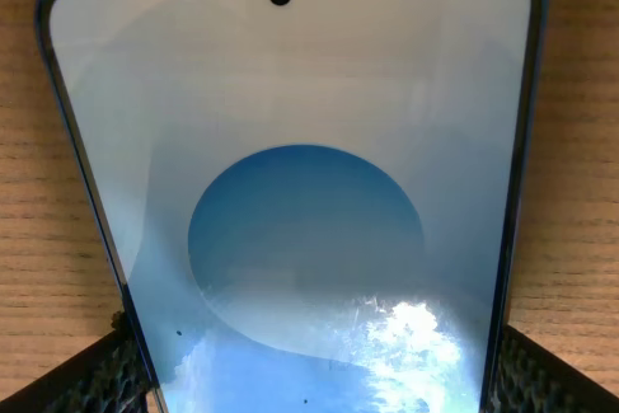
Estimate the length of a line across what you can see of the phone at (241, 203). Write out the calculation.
Physical size ≈ 8.1 cm
Endpoints: (92, 203), (517, 203)
Apparent size = 517 - 92 = 425 px
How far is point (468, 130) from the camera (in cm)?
7.1
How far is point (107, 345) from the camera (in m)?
0.083
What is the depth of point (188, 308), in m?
0.086
